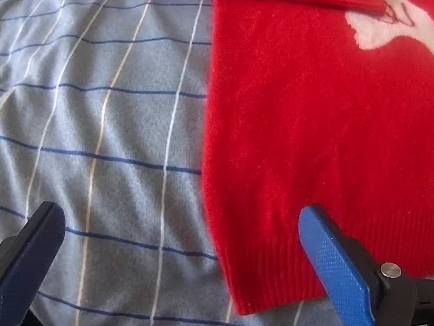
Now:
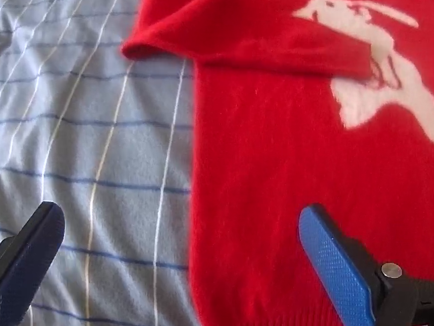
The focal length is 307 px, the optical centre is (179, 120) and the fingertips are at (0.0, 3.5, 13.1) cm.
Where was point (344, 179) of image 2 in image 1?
[362, 91]
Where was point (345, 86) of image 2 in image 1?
[359, 18]
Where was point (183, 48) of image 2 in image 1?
out of view
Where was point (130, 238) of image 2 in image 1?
[140, 140]
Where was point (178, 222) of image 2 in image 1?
[192, 123]
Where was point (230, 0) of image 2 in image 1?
out of view
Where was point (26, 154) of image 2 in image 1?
[43, 70]
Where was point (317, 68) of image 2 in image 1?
[332, 0]
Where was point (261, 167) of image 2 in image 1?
[278, 75]
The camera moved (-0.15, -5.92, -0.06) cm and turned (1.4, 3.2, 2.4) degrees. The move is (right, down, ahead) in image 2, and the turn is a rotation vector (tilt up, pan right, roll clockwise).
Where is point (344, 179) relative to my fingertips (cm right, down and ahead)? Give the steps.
In image 1: (362, 91)
Lens distortion: too large to triangulate
Depth by eye ~ 18.4 cm
Right of the camera ~ 11.2 cm
Down from the camera ~ 4.0 cm
Offset = (right, down, depth) - fingertips = (11.2, 4.0, 18.4) - (0.0, 3.5, 13.1) = (11.2, 0.5, 5.3) cm
If I closed now, would that point be between the fingertips? no
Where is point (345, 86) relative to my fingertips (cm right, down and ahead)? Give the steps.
In image 1: (359, 18)
Lens distortion: too large to triangulate
Depth by eye ~ 23.0 cm
Right of the camera ~ 13.9 cm
Down from the camera ~ -2.8 cm
Offset = (right, down, depth) - fingertips = (13.9, -2.8, 23.0) - (0.0, 3.5, 13.1) = (13.9, -6.3, 9.9) cm
If I closed now, would that point be between the fingertips? no
